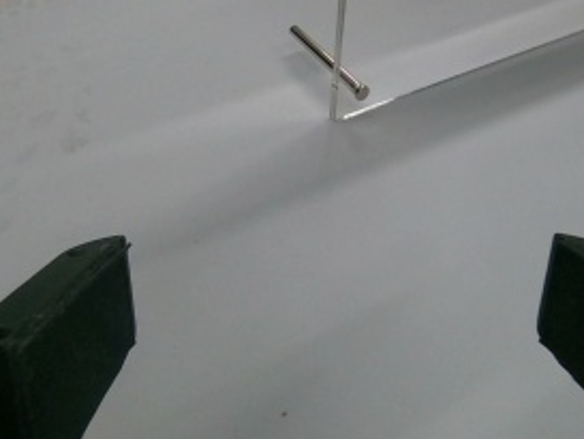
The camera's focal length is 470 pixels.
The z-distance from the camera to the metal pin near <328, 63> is 272 millimeters.
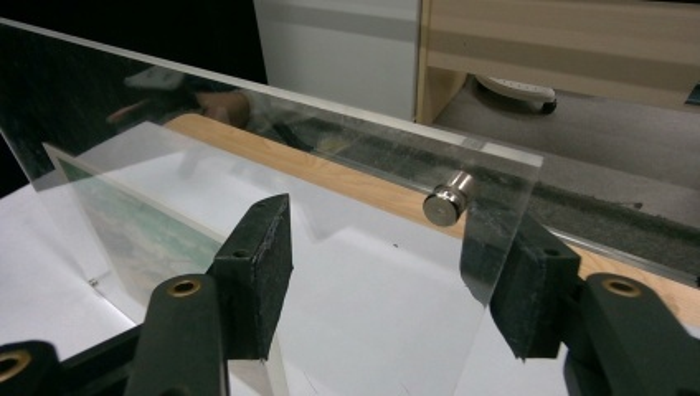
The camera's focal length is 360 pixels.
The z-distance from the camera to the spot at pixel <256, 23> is 1376 millimeters.
